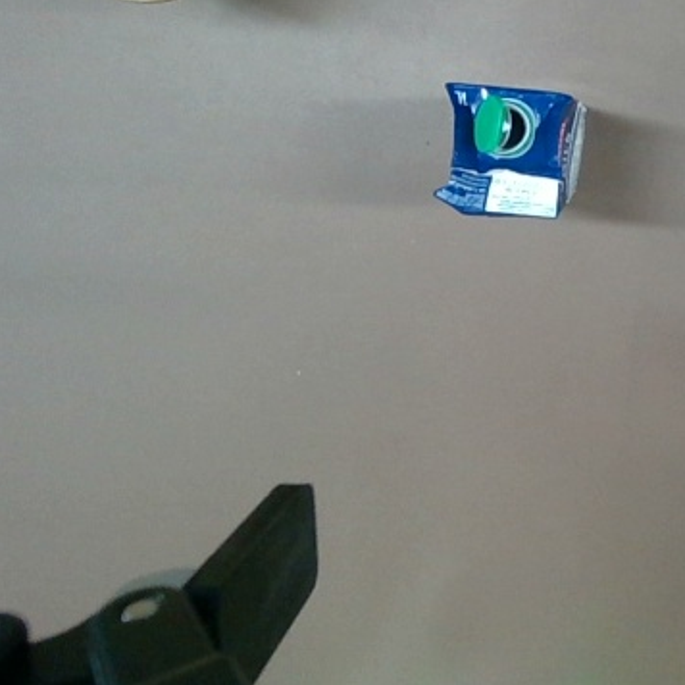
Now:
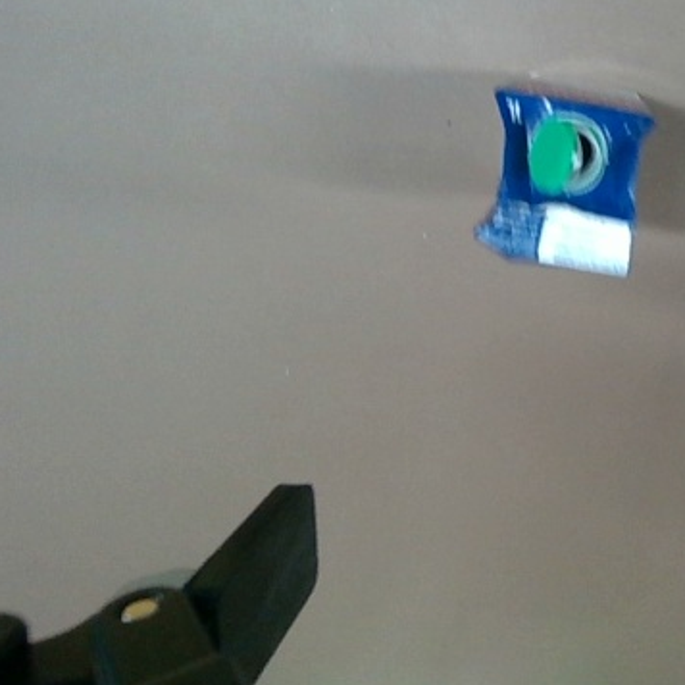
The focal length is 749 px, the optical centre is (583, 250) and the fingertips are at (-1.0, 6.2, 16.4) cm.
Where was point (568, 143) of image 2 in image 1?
[500, 114]
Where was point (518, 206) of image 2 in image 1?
[469, 174]
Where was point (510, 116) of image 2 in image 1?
[458, 100]
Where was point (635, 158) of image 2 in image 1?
[559, 129]
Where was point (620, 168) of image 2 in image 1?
[547, 137]
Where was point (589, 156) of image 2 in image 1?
[521, 127]
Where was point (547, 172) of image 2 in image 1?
[487, 140]
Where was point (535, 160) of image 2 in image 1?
[479, 134]
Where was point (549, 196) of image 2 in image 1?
[492, 162]
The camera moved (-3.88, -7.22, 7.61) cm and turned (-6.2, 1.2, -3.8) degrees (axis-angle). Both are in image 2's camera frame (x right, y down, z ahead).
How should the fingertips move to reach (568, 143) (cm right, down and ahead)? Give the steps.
Match in image 1: (500, 114)
Lens distortion: small
With the camera's turn undone = (500, 114) rotated by (6.2, -1.2, 3.8) degrees = (494, 22)
Parallax in y = 22 - 143 = -121 px
Pixels from centre = 22 - 250 = -228 px
Depth = (focal length · move down - pixels from centre · move ahead) / parallax = (749 · (-7.22) - (-228) · 7.61) / (-121) = (-5407.78 - (-1735.08)) / (-121) = -3672.7 / (-121) = 30.4 cm
Right of the camera = (x - centre x) · depth / focal length = (568 - 583) · 30.4 / 749 = -0.6 cm
Down from the camera = (y - centre y) · depth / focal length = (143 - 250) · 30.4 / 749 = -4.3 cm
From the fingertips = (right, down, depth) - fingertips = (-0.6, -4.3, 30.4) - (-1.0, 6.2, 16.4) = (0.4, -10.5, 14.0) cm
Would closing now pinch that exact spot? no
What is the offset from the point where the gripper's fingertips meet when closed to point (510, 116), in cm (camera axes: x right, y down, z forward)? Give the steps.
Match in image 1: (458, 100)
Lens distortion: small
With the camera's turn undone = (458, 100) rotated by (6.2, -1.2, 3.8) degrees = (451, 4)
Parallax in y = 4 - 116 = -112 px
Pixels from centre = 4 - 250 = -246 px
Depth = (focal length · move down - pixels from centre · move ahead) / parallax = (749 · (-7.22) - (-246) · 7.61) / (-112) = (-5407.78 - (-1872.06)) / (-112) = -3535.72 / (-112) = 31.6 cm
Right of the camera = (x - centre x) · depth / focal length = (510 - 583) · 31.6 / 749 = -3.1 cm
Down from the camera = (y - centre y) · depth / focal length = (116 - 250) · 31.6 / 749 = -5.7 cm
From the fingertips = (right, down, depth) - fingertips = (-3.1, -5.7, 31.6) - (-1.0, 6.2, 16.4) = (-2.1, -11.9, 15.2) cm
Would closing now pinch that exact spot? no
